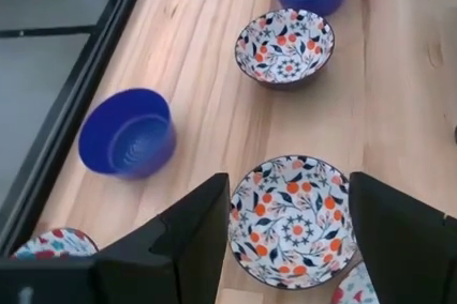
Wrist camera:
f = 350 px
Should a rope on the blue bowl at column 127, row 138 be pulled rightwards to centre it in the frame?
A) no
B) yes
B
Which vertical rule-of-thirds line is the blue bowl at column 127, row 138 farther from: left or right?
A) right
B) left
A
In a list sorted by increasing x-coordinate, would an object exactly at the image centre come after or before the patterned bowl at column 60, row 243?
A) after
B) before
A
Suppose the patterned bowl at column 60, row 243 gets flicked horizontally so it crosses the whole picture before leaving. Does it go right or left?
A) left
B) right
B
